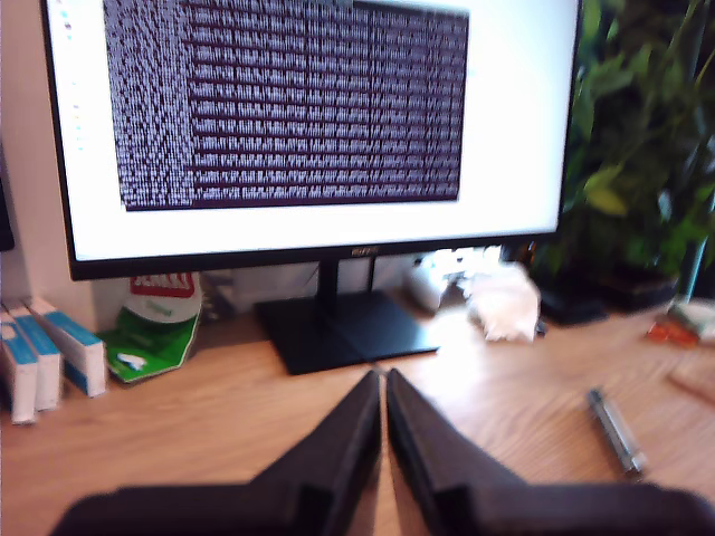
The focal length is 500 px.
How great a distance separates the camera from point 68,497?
35.4 centimetres

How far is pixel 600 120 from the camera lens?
74.2 centimetres

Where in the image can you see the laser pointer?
(617,431)

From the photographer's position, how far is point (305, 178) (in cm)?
50.4

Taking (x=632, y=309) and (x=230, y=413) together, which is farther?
(x=632, y=309)

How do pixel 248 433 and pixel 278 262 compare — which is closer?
pixel 248 433

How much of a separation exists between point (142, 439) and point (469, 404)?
0.960 ft

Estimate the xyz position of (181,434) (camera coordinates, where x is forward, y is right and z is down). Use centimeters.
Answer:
(42.4, -15.7, 13.1)

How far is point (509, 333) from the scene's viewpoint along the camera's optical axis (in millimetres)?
630

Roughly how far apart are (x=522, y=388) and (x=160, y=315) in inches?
15.59

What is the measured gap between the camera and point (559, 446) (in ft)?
1.437

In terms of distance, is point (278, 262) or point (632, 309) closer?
point (278, 262)

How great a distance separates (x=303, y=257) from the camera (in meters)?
0.525

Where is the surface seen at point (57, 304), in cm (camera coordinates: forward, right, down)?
(56.1, -34.4, 2.9)

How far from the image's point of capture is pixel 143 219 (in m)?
0.454

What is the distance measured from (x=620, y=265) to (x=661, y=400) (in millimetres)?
357

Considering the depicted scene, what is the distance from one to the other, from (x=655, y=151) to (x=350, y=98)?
429 mm

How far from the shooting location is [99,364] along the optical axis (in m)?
0.463
